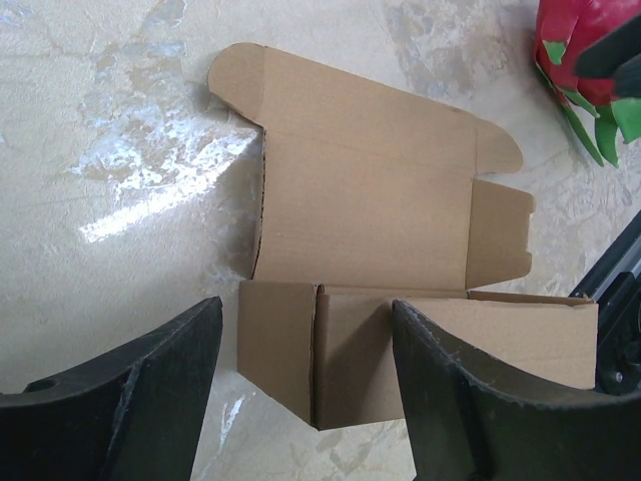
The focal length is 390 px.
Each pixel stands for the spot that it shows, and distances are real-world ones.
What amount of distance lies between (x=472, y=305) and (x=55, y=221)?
0.194 meters

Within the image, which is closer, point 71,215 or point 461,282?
point 71,215

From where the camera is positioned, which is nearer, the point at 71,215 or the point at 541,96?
the point at 71,215

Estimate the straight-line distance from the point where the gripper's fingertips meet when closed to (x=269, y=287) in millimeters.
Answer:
38

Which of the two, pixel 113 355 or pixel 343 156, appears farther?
pixel 343 156

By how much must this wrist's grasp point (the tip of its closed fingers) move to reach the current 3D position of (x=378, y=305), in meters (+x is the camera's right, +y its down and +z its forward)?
(0.027, -0.001, 0.000)

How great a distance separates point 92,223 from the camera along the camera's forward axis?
0.612ft

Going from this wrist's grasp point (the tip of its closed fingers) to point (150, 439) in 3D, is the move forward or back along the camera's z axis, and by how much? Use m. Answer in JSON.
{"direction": "back", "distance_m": 0.060}

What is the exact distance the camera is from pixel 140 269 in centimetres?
19.5

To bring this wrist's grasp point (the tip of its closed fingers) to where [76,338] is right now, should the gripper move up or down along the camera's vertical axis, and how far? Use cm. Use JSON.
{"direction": "down", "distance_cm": 1.9}

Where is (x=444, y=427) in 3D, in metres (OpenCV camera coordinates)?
(0.026, 0.040, 0.086)

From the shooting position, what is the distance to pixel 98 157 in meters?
0.190

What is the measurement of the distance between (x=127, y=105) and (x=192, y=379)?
152 millimetres

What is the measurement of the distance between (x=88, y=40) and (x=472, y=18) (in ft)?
0.977

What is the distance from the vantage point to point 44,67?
182 mm

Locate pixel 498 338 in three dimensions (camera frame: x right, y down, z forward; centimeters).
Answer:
(7.9, 4.3, 17.8)

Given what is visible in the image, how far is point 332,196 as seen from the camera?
24.6 cm

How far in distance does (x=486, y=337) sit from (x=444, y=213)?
0.431ft

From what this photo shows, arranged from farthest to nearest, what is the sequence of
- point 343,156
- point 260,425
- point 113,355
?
point 343,156, point 260,425, point 113,355

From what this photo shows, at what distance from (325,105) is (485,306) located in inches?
6.10

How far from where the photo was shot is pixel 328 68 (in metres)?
0.252

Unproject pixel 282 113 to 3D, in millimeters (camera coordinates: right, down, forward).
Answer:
(-27, -78, 235)

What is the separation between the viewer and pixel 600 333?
382 millimetres

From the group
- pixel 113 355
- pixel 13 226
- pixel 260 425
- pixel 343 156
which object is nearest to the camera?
pixel 113 355

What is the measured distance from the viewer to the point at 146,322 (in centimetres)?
19.4

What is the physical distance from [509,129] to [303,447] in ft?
1.003

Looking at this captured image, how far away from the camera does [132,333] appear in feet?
0.627
